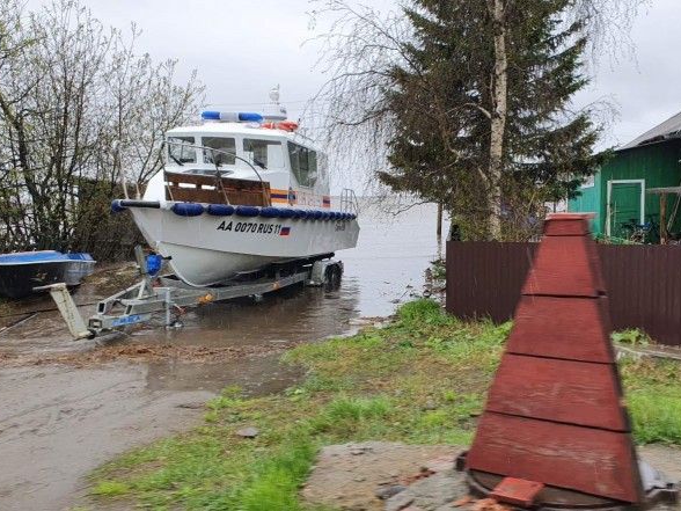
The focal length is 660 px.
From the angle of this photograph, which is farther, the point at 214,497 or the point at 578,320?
the point at 214,497

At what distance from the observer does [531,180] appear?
1261 cm

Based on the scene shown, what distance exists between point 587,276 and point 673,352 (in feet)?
16.9

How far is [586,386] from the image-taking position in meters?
3.14

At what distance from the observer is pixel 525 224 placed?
10419 mm

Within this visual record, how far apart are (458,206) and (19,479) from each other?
8536 millimetres

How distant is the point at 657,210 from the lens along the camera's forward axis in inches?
699

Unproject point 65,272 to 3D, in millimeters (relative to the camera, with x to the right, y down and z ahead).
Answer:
(-6083, 384, 14473)

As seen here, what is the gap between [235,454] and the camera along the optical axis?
490 centimetres

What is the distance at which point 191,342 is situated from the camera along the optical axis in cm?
1009

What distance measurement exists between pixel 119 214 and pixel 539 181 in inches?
524

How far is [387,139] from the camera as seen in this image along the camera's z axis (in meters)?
11.5

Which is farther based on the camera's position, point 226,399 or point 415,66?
point 415,66

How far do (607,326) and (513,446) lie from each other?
75 centimetres

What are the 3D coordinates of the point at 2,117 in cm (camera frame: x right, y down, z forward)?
(-869, -355, 1683)

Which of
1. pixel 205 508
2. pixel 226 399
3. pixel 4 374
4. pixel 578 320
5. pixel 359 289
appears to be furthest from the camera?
pixel 359 289

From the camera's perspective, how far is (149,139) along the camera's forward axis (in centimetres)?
2177

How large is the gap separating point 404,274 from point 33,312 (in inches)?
429

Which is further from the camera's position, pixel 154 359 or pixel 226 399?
pixel 154 359

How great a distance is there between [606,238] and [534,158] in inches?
87.0

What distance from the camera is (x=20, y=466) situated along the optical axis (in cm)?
497

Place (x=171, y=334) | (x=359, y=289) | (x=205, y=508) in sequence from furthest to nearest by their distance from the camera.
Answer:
1. (x=359, y=289)
2. (x=171, y=334)
3. (x=205, y=508)

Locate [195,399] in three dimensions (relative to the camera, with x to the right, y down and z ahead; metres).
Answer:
(-1.52, 1.50, 6.84)
